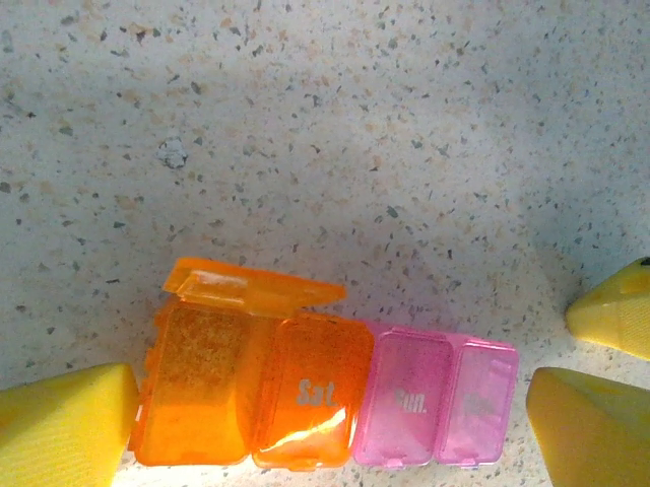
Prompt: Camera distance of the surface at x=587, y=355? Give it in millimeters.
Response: 180 millimeters

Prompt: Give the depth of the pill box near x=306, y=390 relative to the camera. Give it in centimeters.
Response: 10.5 centimeters

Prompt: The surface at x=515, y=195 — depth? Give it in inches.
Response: 6.3 inches

